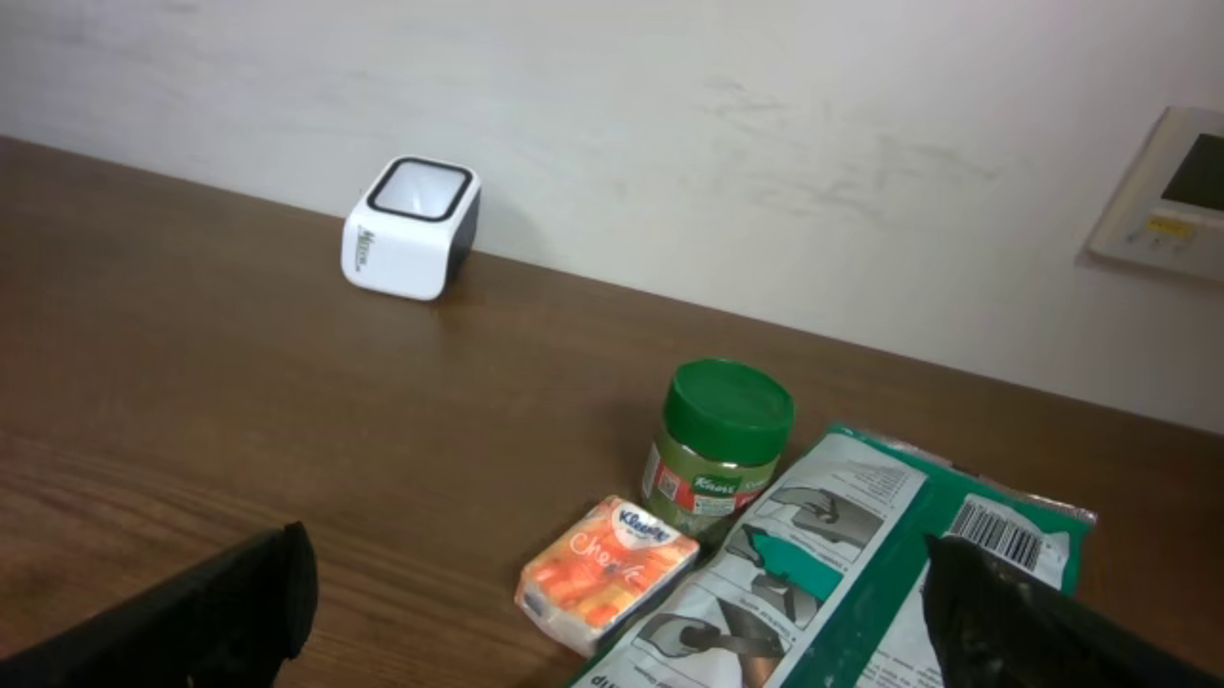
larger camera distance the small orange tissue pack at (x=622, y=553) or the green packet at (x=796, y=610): the small orange tissue pack
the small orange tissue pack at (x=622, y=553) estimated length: 3.0 inches
